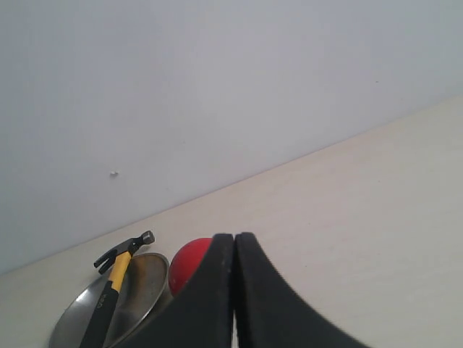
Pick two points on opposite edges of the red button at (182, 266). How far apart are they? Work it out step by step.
True size: about 7.2 cm
Endpoints: (169, 286), (202, 238)
Size in pixels = sqrt((202 - 169)^2 + (286 - 238)^2) = 58 px
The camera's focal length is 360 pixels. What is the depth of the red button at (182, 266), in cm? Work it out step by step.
Depth = focal length * true size / size in pixels = 360 * 7.2 / 58 = 44.7 cm
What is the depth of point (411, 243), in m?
0.39
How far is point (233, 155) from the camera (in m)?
0.71
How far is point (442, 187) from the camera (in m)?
0.44
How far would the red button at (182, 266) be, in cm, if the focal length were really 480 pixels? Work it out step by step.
Depth = focal length * true size / size in pixels = 480 * 7.2 / 58 = 59.6 cm
